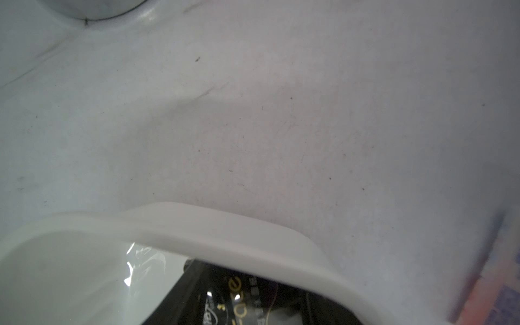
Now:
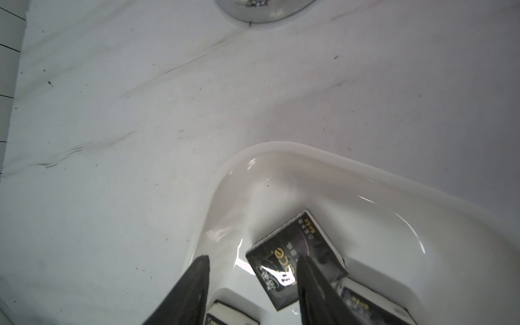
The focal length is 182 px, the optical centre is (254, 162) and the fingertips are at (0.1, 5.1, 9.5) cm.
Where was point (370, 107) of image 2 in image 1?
[245, 117]
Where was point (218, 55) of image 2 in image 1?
[52, 68]
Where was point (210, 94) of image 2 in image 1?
[51, 123]
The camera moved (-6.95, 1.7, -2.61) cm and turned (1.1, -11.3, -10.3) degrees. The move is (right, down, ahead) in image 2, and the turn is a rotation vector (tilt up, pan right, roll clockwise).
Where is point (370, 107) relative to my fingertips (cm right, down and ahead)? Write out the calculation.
Match in image 1: (245, 117)
Lens distortion: small
Without the rotation = (245, 117) rotated by (-1.1, 11.3, 10.3) degrees = (289, 122)
Disparity in x = 289 - 370 = -81 px
Pixels from centre = 289 - 254 = 35 px
Depth = (focal length * move right - pixels from centre * move ahead) / disparity = (182 * (-6.95) - 35 * (-2.61)) / (-81) = (-1264.9 - (-91.35)) / (-81) = -1173.55 / (-81) = 14.5 cm
Right of the camera ~ 9.3 cm
Down from the camera ~ -4.1 cm
From the fingertips = (right, down, depth) - fingertips = (9.3, -4.1, 14.5) - (0.1, 5.1, 9.5) = (9.2, -9.2, 5.0) cm
Is that point where the fingertips would close? no
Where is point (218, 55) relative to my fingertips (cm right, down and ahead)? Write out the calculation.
Match in image 1: (52, 68)
Lens distortion: small
Without the rotation = (52, 68) rotated by (-1.1, 11.3, 10.3) degrees = (135, 61)
Disparity in x = 135 - 218 = -83 px
Pixels from centre = 135 - 254 = -119 px
Depth = (focal length * move right - pixels from centre * move ahead) / disparity = (182 * (-6.95) - (-119) * (-2.61)) / (-83) = (-1264.9 - 310.59) / (-83) = -1575.49 / (-83) = 19.0 cm
Right of the camera ~ -3.6 cm
Down from the camera ~ -10.5 cm
From the fingertips = (right, down, depth) - fingertips = (-3.6, -10.5, 19.0) - (0.1, 5.1, 9.5) = (-3.7, -15.6, 9.5) cm
Is that point where the fingertips would close? no
